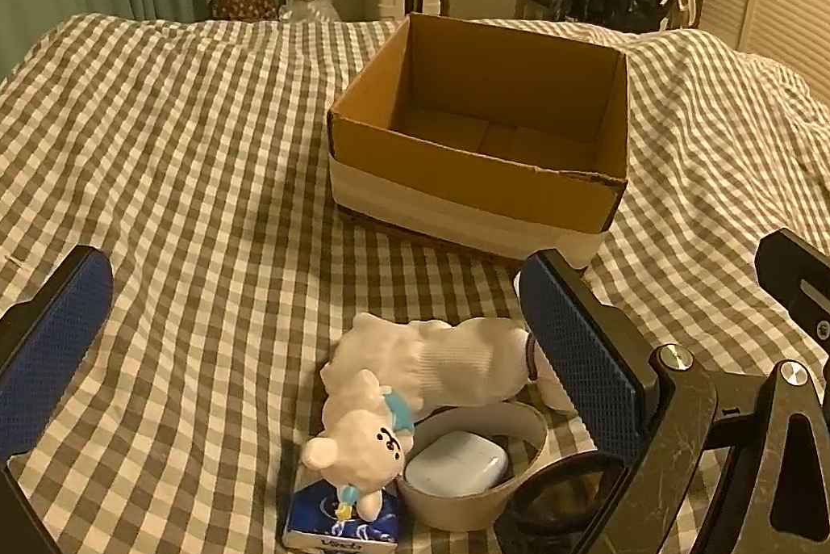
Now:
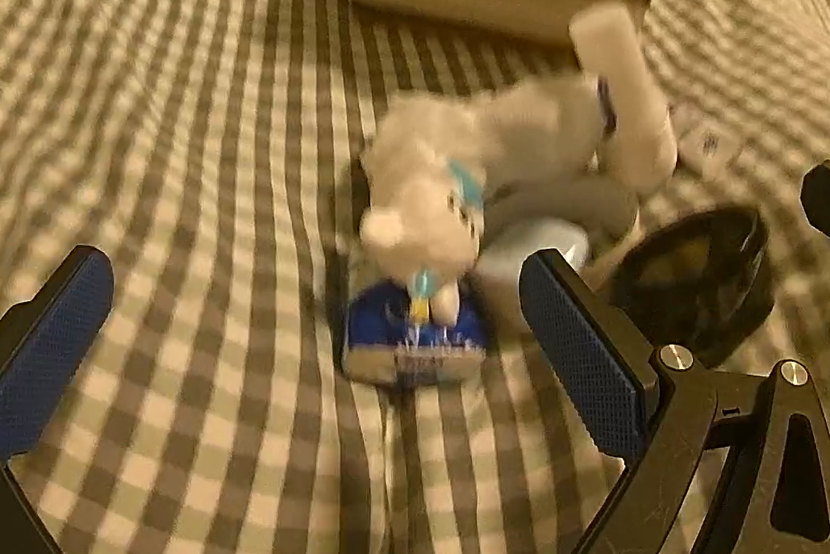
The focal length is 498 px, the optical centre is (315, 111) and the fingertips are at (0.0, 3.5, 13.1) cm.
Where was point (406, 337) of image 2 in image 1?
[332, 529]
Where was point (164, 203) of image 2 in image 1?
[152, 404]
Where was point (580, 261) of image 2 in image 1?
[493, 473]
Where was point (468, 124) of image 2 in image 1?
[413, 358]
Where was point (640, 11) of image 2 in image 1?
[600, 234]
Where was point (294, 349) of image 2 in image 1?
[244, 527]
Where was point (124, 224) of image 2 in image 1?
[118, 416]
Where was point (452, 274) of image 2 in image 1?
[376, 486]
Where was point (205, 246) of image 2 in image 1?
[182, 443]
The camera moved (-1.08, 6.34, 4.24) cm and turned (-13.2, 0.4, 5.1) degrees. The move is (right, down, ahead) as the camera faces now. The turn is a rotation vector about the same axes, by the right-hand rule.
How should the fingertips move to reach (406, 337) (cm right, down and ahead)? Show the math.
Match in image 1: (332, 529)
Lens distortion: too large to triangulate
Depth: about 16.0 cm
Right of the camera: about 3.2 cm
Down from the camera: about 7.9 cm
Offset = (right, down, depth) - fingertips = (3.2, 7.9, 16.0) - (0.0, 3.5, 13.1) = (3.2, 4.4, 2.9) cm
Between the fingers? no
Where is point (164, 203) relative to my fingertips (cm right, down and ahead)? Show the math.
Match in image 1: (152, 404)
Lens distortion: too large to triangulate
Depth: about 19.4 cm
Right of the camera: about -6.1 cm
Down from the camera: about 3.7 cm
Offset = (right, down, depth) - fingertips = (-6.1, 3.7, 19.4) - (0.0, 3.5, 13.1) = (-6.1, 0.2, 6.3) cm
Between the fingers? no
